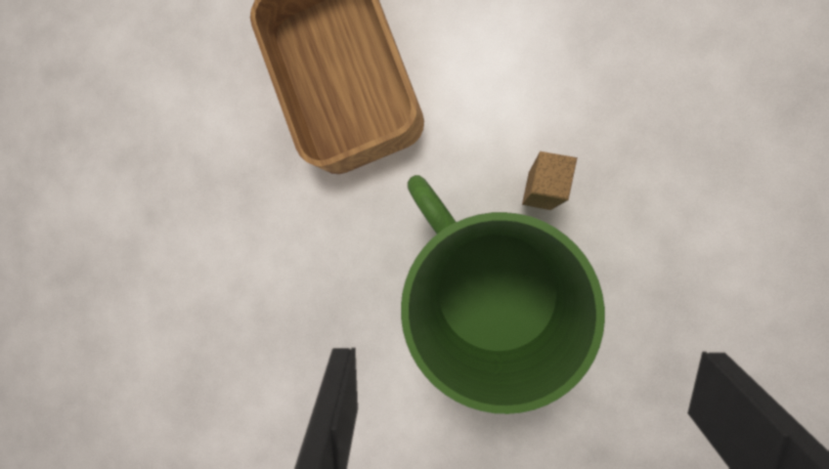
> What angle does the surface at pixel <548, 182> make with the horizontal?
0 degrees
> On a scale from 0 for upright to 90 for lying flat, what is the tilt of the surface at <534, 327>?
90 degrees
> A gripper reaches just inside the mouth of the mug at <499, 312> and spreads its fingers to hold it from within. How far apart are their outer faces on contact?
8 cm
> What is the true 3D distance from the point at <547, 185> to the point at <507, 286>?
9 cm
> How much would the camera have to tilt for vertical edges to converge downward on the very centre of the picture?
9 degrees
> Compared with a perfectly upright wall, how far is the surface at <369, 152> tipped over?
1 degree
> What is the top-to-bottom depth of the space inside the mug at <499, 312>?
9 cm
